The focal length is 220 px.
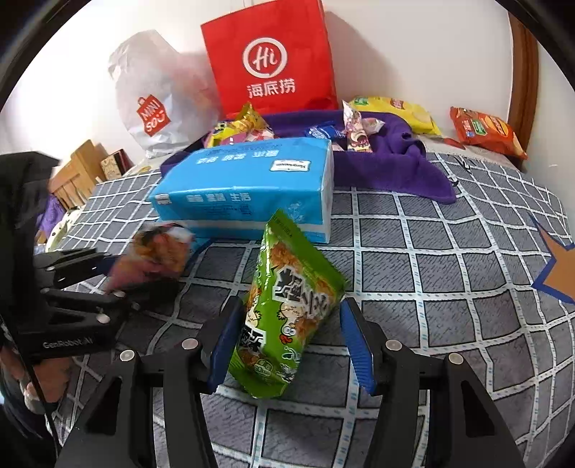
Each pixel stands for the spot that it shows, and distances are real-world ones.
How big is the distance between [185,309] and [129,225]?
188 mm

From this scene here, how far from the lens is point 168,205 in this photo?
0.554 ft

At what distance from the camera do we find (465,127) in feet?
0.95

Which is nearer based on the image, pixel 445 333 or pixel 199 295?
pixel 445 333

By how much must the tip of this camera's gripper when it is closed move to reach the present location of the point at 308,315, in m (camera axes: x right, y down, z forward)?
(0.006, -0.005, -0.032)

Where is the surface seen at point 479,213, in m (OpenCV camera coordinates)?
(0.187, -0.032, 0.161)

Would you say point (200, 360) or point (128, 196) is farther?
point (128, 196)

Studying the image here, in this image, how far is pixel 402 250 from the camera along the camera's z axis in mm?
154

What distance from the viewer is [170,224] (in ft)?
0.46

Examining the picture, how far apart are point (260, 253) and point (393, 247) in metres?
0.11

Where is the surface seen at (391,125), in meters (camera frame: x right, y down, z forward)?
(0.153, -0.184, 0.282)

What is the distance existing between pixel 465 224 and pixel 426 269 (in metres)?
0.08

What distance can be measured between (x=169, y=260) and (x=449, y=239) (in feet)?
0.71

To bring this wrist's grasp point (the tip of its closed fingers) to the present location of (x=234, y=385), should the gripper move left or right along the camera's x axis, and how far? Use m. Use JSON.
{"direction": "left", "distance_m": 0.032}

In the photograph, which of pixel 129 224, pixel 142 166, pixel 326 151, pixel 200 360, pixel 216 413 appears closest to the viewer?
pixel 200 360

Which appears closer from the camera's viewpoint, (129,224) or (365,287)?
(365,287)

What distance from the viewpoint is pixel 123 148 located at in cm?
62.3

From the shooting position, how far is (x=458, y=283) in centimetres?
12.5

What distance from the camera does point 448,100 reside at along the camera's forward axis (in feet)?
1.07

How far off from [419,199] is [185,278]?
0.23m

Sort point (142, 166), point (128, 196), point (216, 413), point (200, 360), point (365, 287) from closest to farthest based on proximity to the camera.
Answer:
point (200, 360) < point (216, 413) < point (365, 287) < point (128, 196) < point (142, 166)

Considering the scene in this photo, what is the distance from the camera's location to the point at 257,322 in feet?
0.30

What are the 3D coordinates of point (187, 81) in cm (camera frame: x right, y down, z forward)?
(-22.0, -34.4, 33.5)

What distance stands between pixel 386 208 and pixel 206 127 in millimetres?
417

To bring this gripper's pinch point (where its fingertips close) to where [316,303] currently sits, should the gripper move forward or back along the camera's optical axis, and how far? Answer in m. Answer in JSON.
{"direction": "back", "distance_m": 0.028}

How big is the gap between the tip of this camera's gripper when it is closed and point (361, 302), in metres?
0.04

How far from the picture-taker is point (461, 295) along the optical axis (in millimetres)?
119
